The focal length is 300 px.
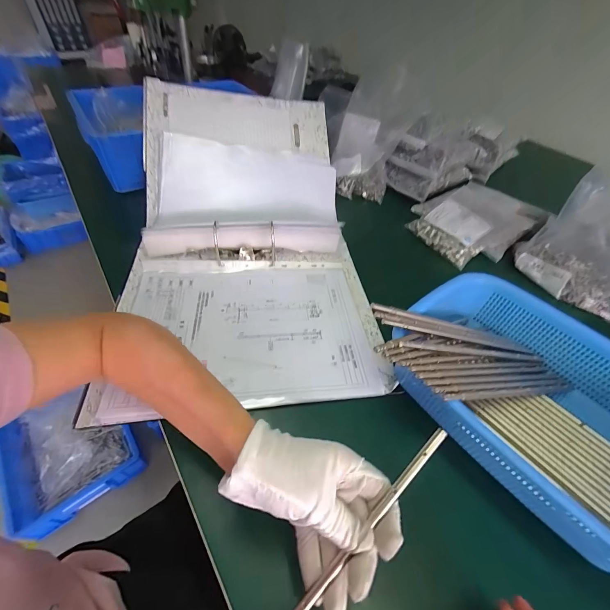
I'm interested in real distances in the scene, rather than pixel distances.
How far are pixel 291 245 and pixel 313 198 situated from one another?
0.12 meters

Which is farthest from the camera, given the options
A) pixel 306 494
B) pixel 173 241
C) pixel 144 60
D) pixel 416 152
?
pixel 144 60

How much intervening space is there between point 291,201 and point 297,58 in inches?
18.73

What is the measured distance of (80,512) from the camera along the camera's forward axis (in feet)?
2.60

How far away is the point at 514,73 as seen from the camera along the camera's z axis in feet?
4.29

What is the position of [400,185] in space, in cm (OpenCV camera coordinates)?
(20.7, -26.0, 65.2)

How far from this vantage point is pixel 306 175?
0.51 m

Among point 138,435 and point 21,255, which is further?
point 21,255

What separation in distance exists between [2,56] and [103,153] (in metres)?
1.16

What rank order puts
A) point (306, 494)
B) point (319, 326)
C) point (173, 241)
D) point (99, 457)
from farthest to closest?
point (99, 457) > point (173, 241) > point (319, 326) > point (306, 494)

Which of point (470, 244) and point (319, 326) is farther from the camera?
point (470, 244)

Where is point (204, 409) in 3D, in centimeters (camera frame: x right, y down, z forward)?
(-7.8, 8.2, 23.5)

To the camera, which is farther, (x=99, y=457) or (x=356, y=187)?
(x=99, y=457)

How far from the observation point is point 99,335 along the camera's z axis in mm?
270

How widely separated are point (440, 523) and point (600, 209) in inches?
19.03

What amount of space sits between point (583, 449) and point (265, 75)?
1.15 meters

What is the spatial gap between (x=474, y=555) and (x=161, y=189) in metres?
0.64

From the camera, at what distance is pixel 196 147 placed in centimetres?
50.5

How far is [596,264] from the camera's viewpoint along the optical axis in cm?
47.5

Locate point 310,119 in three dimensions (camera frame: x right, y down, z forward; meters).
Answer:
(0.011, -0.375, 0.605)

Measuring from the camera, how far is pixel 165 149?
1.614 feet

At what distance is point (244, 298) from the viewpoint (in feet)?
1.38

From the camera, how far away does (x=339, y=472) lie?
0.21 metres
